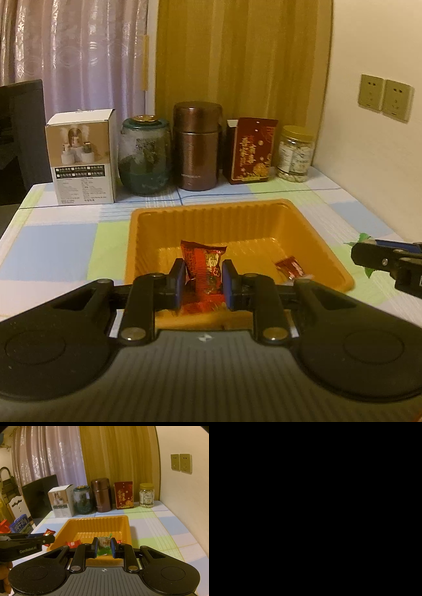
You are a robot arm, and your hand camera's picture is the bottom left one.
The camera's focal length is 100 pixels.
How far apart, point to point, are the surface at (75, 477) and the red wrapper @ (73, 543)? It comes to 133.3 cm.
The checked tablecloth @ (156, 525) closer than 90 cm to the lens? Yes
Say the depth of the red wrapper @ (73, 543). It's about 34.4 cm away.
Is the distance from the camera to the surface at (90, 443) smaller than the distance from the camera to the surface at (127, 552)? No
The surface at (151, 476) or the surface at (75, 477): which one is nearer the camera? The surface at (151, 476) is nearer the lens.
Depth comparison between the surface at (81, 540) and the surface at (105, 490): which is farther? The surface at (105, 490) is deeper.
How much distance separates the camera from the surface at (168, 487)? The camera is 49.9 cm from the surface at (168, 487).
Estimate the real-world distance between the surface at (168, 487) and the checked tablecloth @ (156, 525). Straight line: 28.2 cm.
